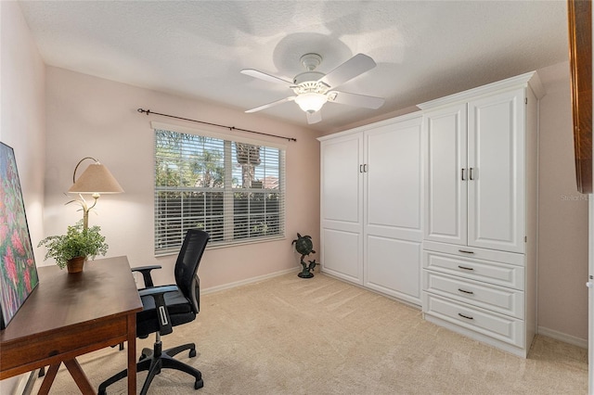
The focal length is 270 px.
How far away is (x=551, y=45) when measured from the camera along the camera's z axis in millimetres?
2139

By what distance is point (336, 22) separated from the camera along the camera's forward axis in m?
1.85

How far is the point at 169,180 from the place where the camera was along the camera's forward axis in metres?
3.18

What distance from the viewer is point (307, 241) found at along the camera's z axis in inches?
166

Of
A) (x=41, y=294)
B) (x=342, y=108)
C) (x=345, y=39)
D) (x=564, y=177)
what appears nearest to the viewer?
(x=41, y=294)

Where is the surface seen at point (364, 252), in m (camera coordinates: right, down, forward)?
(0.91, 0.75, 3.62)

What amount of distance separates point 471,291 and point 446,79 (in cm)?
210

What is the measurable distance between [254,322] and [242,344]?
380 millimetres

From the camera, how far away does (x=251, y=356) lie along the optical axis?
218 cm

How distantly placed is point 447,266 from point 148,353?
8.94 ft

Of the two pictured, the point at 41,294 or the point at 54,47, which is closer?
the point at 41,294

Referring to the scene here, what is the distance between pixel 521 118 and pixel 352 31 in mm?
1554

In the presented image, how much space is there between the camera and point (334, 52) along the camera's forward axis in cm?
220

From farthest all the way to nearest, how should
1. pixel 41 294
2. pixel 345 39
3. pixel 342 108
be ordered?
1. pixel 342 108
2. pixel 345 39
3. pixel 41 294

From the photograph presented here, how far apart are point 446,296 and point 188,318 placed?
7.73 ft

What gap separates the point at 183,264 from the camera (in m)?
2.17

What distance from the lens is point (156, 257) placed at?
3.06 meters

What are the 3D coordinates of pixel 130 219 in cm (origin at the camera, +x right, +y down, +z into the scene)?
(-180, 24, 289)

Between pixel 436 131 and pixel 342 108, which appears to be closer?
pixel 436 131

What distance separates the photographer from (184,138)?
10.7 feet

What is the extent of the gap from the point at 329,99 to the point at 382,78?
0.86 meters

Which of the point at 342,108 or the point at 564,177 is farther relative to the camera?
the point at 342,108

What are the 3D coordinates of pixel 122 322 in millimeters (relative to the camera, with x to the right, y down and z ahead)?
(-832, 593, 1272)
